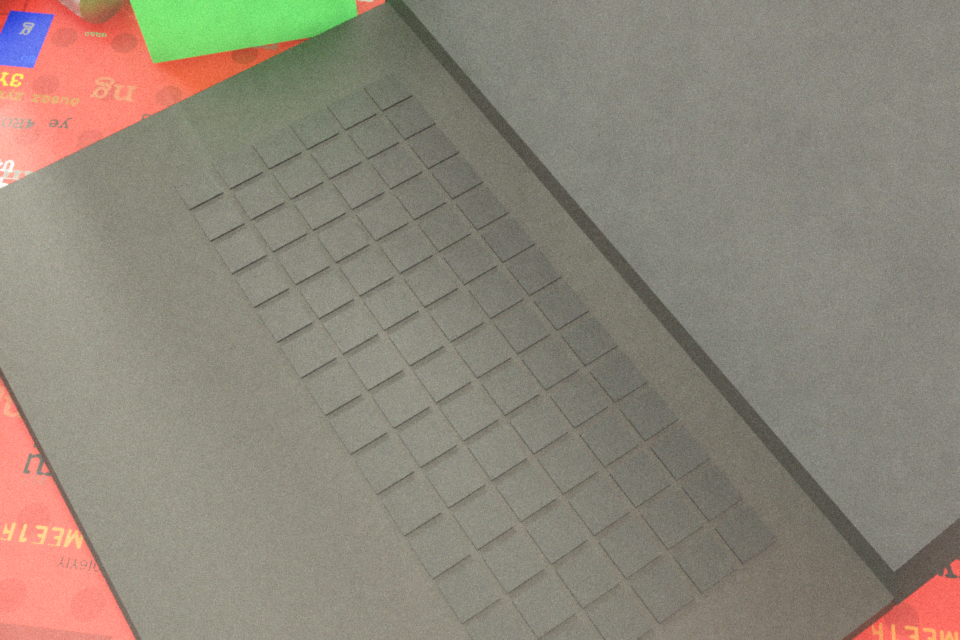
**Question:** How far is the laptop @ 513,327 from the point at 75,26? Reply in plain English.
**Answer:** The direct distance between the laptop @ 513,327 and the point at 75,26 works out to 270 mm.

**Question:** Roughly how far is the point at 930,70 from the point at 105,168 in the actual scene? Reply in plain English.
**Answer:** The Euclidean distance from the point at 930,70 to the point at 105,168 measures 334 mm.

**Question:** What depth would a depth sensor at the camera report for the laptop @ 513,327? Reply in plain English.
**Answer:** The z-distance from the camera to the laptop @ 513,327 is 449 mm.

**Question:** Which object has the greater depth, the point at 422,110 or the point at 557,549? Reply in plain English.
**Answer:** Seen from the camera, of the point at 422,110 and the point at 557,549 the further one is the point at 422,110.

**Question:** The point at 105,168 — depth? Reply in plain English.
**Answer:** The distance from the camera to the point at 105,168 is 488 mm.

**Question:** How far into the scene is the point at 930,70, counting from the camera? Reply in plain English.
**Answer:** In camera coordinates, the point at 930,70 has a depth of 320 mm.

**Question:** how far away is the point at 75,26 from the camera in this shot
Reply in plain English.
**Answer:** Looking through the camera, the point at 75,26 is about 543 mm away.

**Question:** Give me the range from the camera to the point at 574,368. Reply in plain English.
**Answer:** The point at 574,368 appears at a camera distance of 441 mm.

